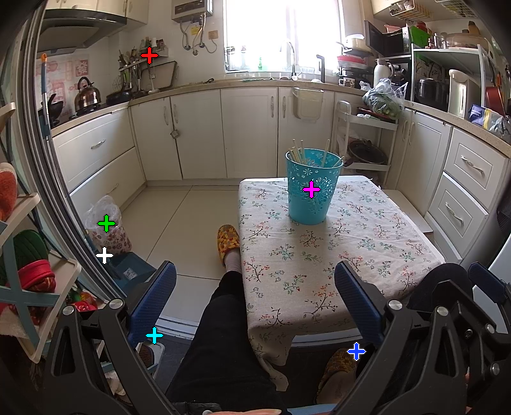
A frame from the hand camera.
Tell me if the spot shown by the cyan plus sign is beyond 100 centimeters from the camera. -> No
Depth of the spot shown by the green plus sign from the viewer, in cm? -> About 76.7 centimeters
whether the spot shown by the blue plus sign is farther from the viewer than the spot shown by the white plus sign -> No
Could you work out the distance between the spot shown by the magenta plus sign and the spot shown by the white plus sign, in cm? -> About 81.5 centimeters
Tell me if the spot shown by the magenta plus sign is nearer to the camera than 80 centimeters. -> Yes
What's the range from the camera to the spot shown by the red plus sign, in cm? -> About 120.9 centimeters
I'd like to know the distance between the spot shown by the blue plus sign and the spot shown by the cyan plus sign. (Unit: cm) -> About 78.9 centimeters
